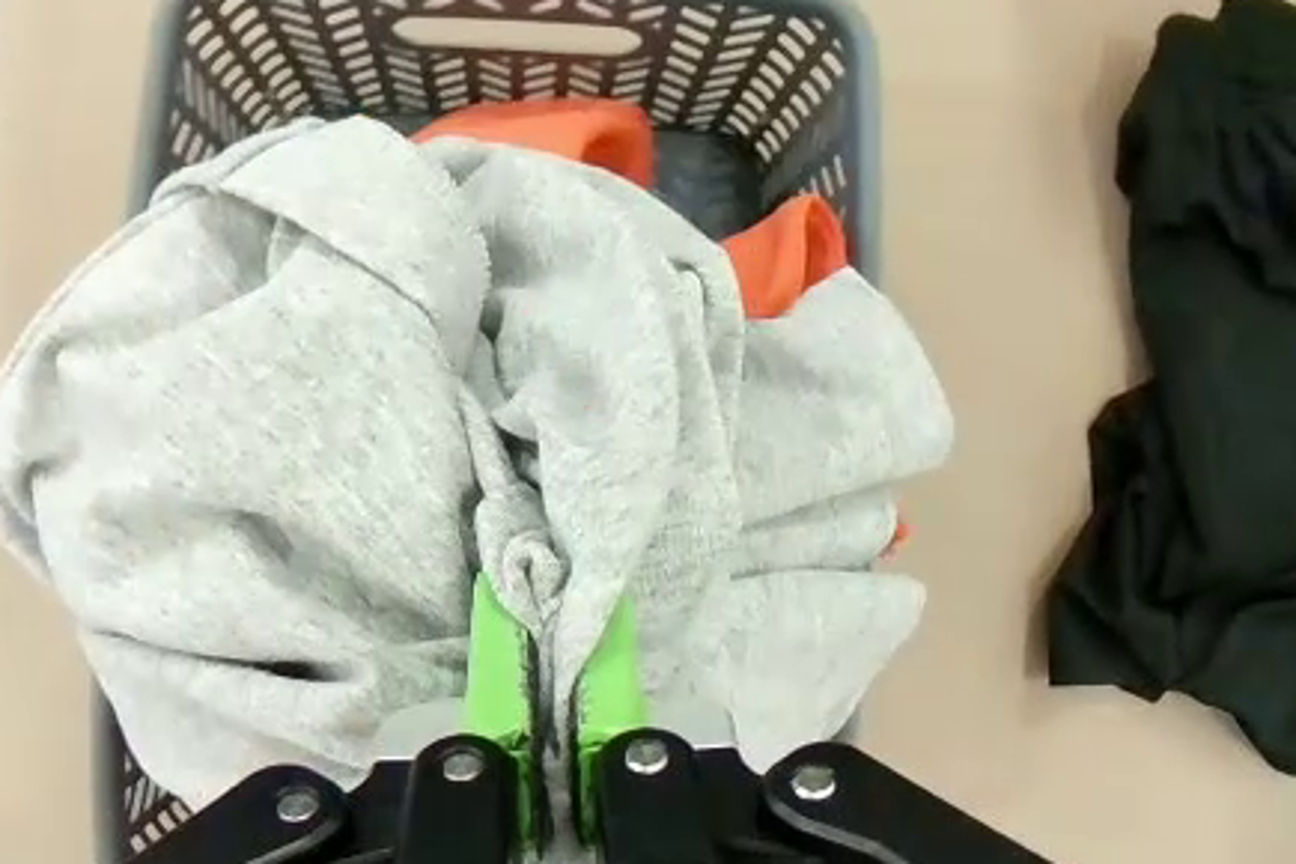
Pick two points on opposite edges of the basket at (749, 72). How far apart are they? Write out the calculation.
True size ≈ 22.2 cm
Opposite edges: (159, 65), (877, 132)
Size in pixels = √((877 - 159)² + (132 - 65)²) = 721 px
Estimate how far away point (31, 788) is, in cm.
40.8
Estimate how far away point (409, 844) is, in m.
0.09
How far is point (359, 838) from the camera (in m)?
0.10
